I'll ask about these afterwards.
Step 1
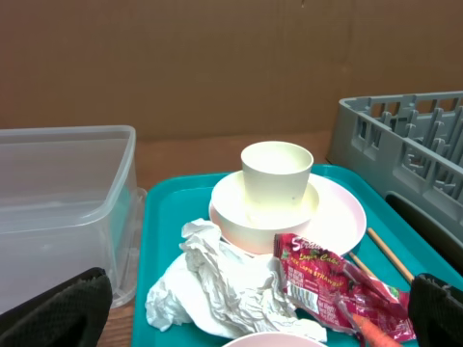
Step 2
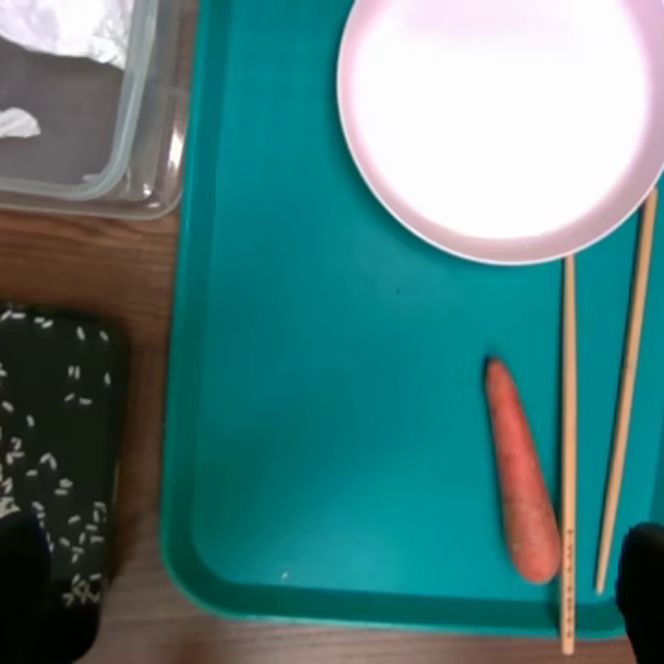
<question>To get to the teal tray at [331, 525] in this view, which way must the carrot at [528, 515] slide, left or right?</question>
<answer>left</answer>
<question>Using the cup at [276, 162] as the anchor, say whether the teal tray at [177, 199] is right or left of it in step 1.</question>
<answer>left</answer>
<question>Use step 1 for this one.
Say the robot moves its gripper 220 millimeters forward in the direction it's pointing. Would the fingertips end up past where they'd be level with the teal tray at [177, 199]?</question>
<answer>No</answer>
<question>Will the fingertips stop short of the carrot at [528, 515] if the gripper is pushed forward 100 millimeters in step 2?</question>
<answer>Yes</answer>
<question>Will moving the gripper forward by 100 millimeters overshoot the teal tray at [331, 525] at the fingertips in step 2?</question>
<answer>No</answer>
